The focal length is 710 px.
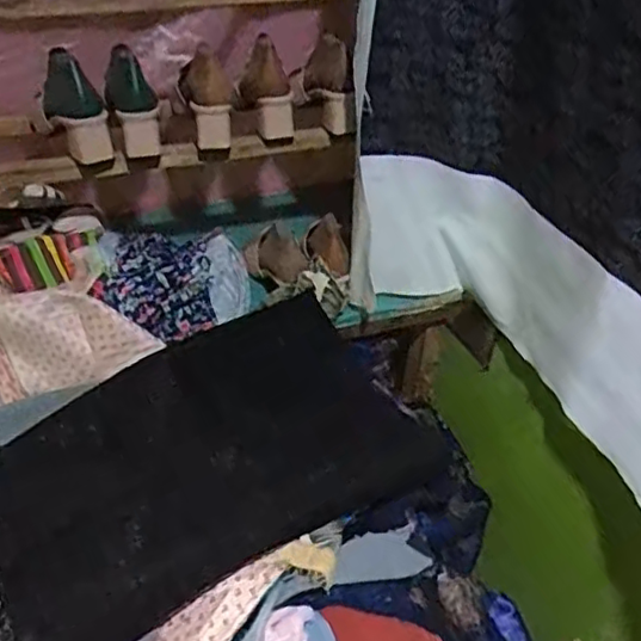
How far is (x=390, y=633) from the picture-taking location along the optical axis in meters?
0.721

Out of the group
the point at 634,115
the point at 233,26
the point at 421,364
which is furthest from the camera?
the point at 421,364

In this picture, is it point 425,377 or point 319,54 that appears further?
point 425,377

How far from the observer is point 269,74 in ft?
3.247

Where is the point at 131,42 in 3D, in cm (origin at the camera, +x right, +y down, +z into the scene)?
(-29.9, -44.1, 113.3)

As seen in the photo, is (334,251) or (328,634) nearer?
(328,634)

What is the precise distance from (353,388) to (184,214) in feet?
1.773

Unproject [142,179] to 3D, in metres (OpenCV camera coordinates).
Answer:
(-0.290, -0.230, 1.165)

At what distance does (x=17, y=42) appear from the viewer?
101.3 cm

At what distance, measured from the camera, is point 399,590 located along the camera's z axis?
0.764 metres

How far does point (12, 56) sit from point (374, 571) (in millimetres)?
893

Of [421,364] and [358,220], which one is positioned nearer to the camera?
[358,220]

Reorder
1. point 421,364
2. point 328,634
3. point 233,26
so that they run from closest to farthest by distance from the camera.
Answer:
point 328,634 → point 233,26 → point 421,364

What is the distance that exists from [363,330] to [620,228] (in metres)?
0.420

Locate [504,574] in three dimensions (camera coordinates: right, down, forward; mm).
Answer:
(330, 456, 1267)

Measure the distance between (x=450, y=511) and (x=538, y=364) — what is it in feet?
0.807

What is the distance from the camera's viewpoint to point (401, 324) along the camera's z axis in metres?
1.141

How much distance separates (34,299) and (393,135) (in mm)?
531

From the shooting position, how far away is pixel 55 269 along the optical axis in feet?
3.025

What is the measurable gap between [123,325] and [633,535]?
2.532 feet

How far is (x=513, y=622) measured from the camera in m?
1.235

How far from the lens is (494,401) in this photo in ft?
3.926

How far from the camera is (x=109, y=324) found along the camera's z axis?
2.956ft
